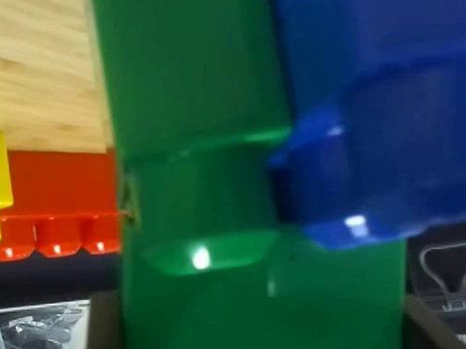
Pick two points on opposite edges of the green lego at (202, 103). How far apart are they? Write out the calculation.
True span ≈ 3.2 cm
Endpoints: (111, 118), (285, 91)
Span in the image = √((285 − 111)² + (118 − 91)²) = 176 px
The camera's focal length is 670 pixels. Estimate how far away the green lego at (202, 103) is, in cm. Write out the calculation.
Distance from the camera = focal length × true span / span in the image = 670 × 3.2 / 176 = 12.2 cm
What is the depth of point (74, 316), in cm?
113.0
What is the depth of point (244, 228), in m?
0.128
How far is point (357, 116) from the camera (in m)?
0.104
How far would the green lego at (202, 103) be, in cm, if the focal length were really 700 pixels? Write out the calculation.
Distance from the camera = focal length × true span / span in the image = 700 × 3.2 / 176 = 12.7 cm
